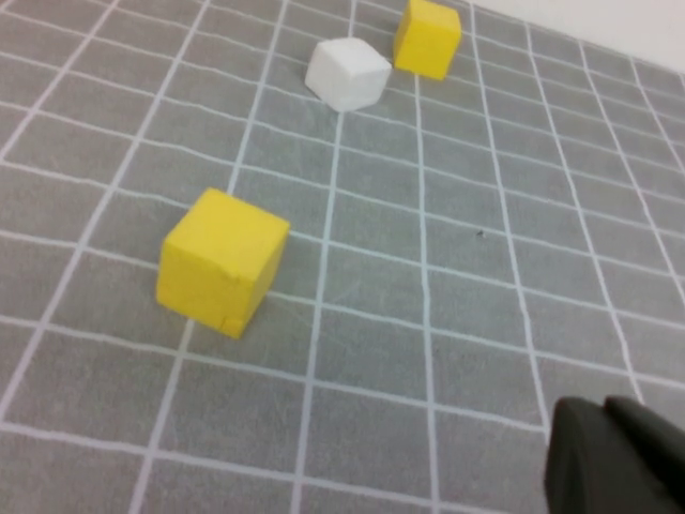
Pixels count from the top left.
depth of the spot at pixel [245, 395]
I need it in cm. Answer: around 22.6 centimetres
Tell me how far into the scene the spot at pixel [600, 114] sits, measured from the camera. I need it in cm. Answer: around 46.2 centimetres
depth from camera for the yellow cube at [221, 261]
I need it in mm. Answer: around 219 millimetres
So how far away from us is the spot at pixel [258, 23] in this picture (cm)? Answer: around 41.0 centimetres
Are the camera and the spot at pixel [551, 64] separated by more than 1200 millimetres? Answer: no
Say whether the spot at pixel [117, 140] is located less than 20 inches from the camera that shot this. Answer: yes
